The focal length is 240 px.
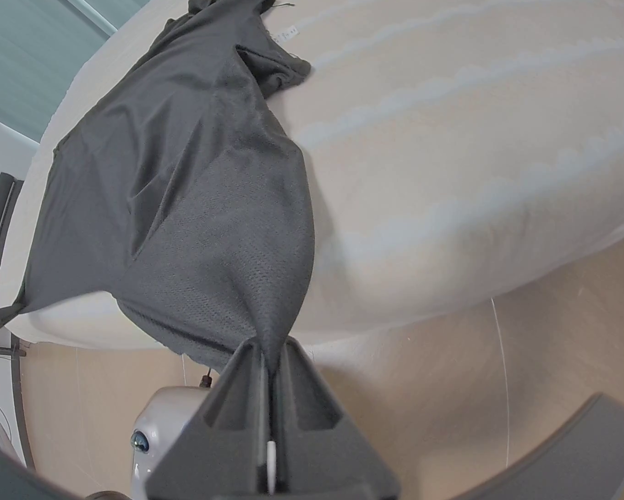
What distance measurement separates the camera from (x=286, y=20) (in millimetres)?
188

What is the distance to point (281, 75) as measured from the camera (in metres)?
0.16

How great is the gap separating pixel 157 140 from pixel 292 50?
0.16 m

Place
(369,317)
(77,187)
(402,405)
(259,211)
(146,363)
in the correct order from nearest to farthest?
(259,211) → (369,317) → (77,187) → (402,405) → (146,363)

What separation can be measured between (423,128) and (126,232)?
0.803 ft

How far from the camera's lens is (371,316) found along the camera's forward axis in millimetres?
153

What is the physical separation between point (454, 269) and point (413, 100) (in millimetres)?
103

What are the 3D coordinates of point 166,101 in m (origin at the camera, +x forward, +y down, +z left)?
(0.208, -0.172, 0.166)

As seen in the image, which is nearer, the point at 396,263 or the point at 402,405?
the point at 396,263

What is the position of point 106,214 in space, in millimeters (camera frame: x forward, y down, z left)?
(192, -32, 216)

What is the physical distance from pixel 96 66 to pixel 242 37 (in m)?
0.97

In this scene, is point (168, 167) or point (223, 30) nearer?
point (168, 167)

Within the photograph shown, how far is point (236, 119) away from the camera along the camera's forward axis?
5.89 inches

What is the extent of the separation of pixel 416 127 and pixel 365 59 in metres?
0.08

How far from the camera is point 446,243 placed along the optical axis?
0.12 metres

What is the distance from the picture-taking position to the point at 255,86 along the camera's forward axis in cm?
15.1

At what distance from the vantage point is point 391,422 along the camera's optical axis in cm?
46.3

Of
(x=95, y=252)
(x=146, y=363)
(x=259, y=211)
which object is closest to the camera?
(x=259, y=211)

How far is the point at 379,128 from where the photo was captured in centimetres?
13.3

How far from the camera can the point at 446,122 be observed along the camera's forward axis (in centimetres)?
12.1

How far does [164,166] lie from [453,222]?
0.21 m

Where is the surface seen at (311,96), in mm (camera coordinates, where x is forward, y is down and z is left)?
(154, -112, -4)

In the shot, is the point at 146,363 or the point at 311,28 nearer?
the point at 311,28
